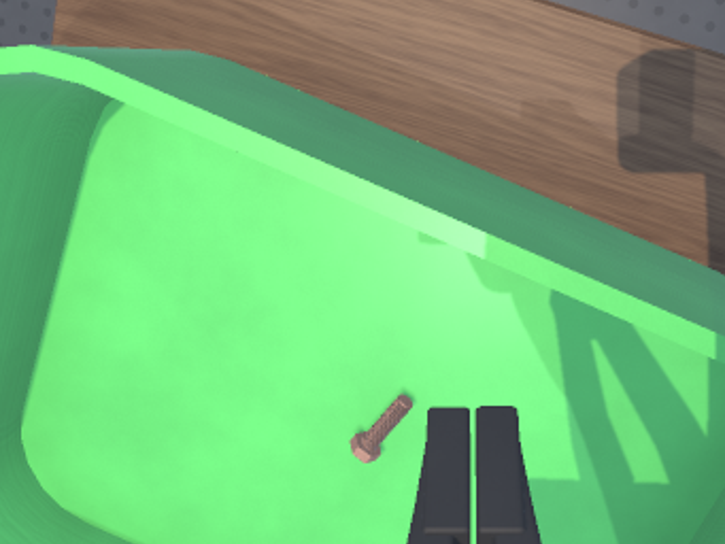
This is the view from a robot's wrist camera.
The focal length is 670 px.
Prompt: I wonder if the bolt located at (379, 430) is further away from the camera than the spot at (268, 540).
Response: no

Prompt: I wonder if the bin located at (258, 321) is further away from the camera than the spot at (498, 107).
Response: yes

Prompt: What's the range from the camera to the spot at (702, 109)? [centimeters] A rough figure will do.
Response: 23 cm

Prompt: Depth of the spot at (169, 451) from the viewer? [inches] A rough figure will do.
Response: 13 in

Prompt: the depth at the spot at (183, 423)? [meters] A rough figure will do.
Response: 0.33 m

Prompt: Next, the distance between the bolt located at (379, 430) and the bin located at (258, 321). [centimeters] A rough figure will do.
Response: 7 cm

